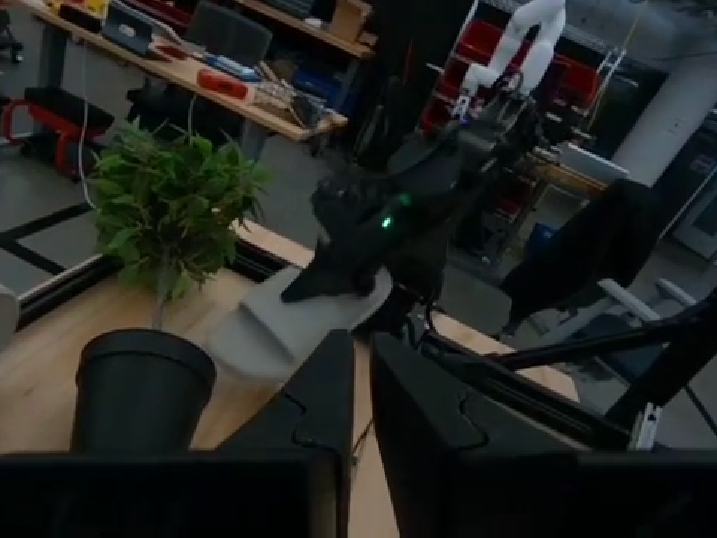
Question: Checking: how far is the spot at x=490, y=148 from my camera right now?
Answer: 0.54 m

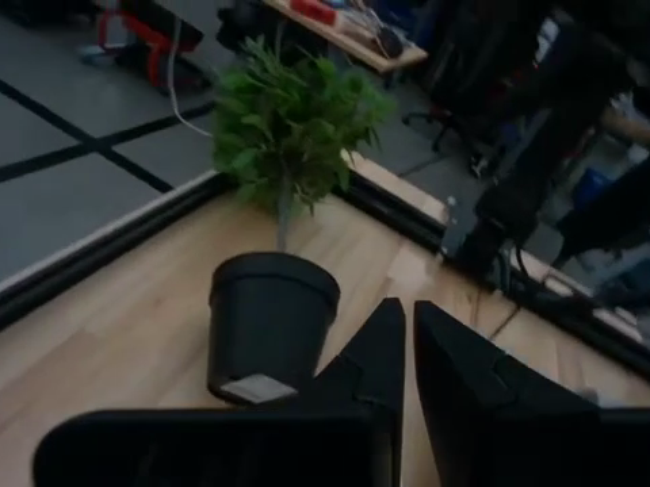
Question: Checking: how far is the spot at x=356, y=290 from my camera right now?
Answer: 0.56 m

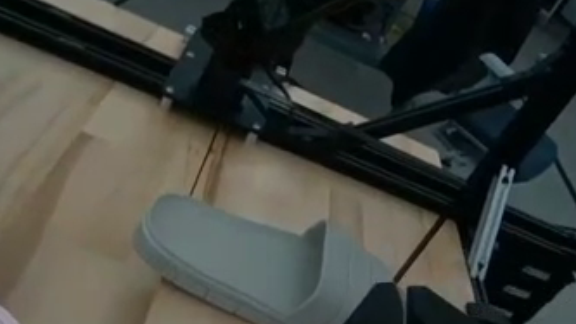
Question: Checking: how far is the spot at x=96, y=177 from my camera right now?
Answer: 0.56 m

